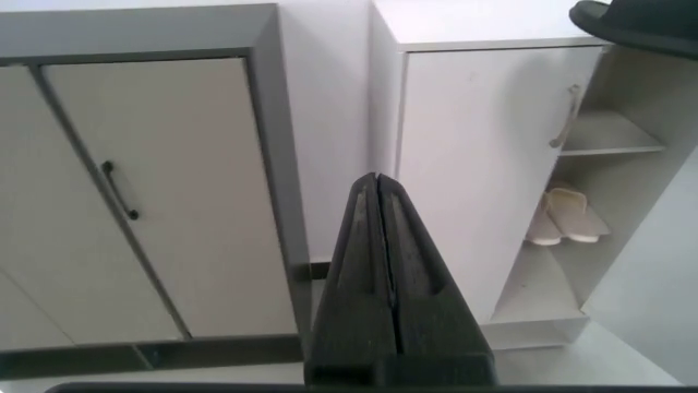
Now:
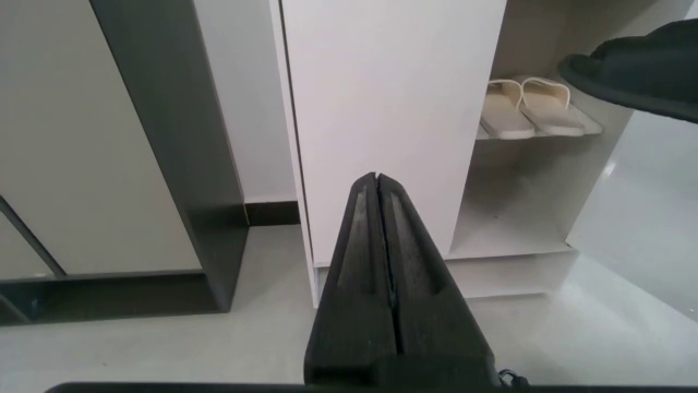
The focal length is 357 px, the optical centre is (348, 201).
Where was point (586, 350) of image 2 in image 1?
out of view
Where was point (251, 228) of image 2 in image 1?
[313, 282]
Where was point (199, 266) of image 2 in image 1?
[295, 331]
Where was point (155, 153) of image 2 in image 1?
[284, 263]
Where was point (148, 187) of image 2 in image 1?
[274, 283]
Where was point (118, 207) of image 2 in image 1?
[247, 295]
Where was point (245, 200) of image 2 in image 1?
[311, 259]
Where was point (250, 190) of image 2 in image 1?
[317, 251]
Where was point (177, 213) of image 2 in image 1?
[289, 298]
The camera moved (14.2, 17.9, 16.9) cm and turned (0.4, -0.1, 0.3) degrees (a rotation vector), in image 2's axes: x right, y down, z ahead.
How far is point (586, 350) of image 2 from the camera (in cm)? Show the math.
Same point in image 1: out of view, so can't triangulate
Estimated depth ≈ 64.1 cm
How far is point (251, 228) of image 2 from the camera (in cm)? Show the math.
Same point in image 1: (313, 282)
Lens distortion: small
Corrected for the turn = (313, 282) rotated by (-0.4, 0.1, -0.3) degrees = (314, 285)
Disparity in x = 314 - 251 = 63 px
Pixels from centre = 314 - 348 = -34 px
Depth = (focal length · move right - pixels from centre · move ahead) / disparity = (357 · 14.2 - (-34) · 16.9) / 63 = (5069.4 - (-574.6)) / 63 = 5644 / 63 = 89.6 cm
